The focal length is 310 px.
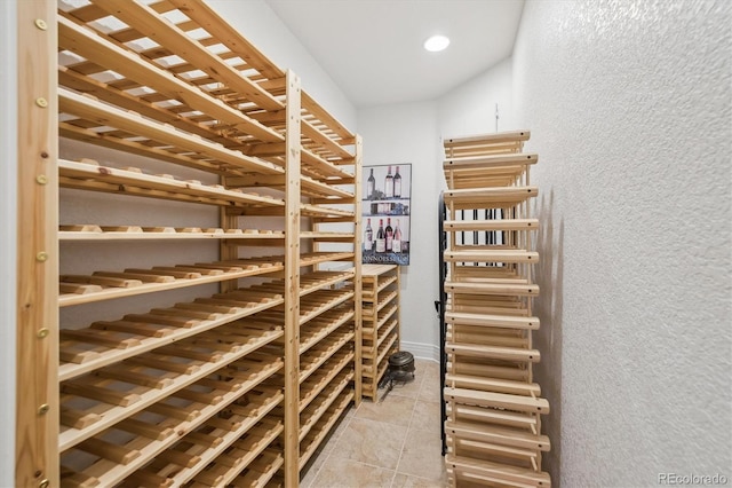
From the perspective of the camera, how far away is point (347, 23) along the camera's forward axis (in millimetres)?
2334

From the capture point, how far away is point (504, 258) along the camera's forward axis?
1.35 metres

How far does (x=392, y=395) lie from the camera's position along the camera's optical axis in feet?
9.20

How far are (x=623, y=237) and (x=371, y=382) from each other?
240 centimetres

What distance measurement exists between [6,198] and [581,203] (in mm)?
1547

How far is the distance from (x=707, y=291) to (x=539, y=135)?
1.44 meters

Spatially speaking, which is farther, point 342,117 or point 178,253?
point 342,117

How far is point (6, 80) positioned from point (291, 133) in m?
1.01

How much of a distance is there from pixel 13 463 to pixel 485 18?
3.08 m

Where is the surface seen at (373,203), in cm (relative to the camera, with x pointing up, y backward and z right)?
(49, -377, 9)

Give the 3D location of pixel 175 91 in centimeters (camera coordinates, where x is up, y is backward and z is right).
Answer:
(48, -99, -60)

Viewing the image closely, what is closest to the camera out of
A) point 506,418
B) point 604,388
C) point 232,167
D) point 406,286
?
point 604,388

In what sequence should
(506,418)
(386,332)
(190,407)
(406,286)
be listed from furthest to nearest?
1. (406,286)
2. (386,332)
3. (506,418)
4. (190,407)

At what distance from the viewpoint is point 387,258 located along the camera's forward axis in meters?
3.70

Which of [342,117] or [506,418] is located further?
[342,117]

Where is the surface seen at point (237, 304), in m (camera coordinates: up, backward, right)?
(-0.26, -1.34, -0.55)

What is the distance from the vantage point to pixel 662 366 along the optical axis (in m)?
0.66

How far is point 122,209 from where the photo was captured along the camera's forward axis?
4.06 feet

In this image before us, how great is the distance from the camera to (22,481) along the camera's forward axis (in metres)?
0.61

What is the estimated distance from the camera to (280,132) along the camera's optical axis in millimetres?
1667

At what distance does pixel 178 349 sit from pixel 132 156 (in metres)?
0.81

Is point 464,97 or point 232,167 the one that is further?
point 464,97

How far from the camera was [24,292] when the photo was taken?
616 millimetres
